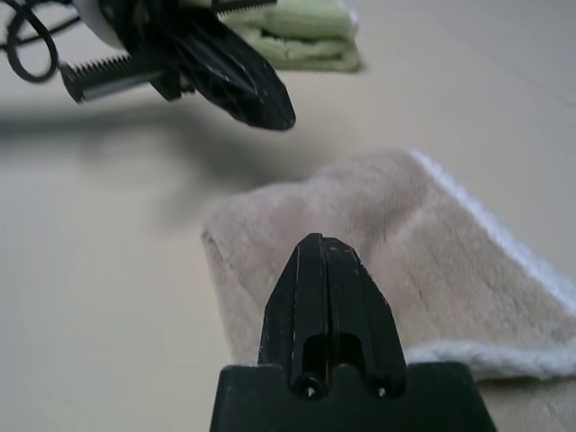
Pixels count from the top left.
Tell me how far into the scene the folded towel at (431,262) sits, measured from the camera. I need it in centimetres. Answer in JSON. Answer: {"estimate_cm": 14.9}
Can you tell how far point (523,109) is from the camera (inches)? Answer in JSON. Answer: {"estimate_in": 14.4}
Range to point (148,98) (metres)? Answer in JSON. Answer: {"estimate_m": 0.325}
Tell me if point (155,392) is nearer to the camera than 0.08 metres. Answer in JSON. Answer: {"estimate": false}
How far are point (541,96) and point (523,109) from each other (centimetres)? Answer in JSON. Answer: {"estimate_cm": 5.1}
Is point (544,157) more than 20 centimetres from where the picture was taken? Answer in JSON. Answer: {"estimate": true}
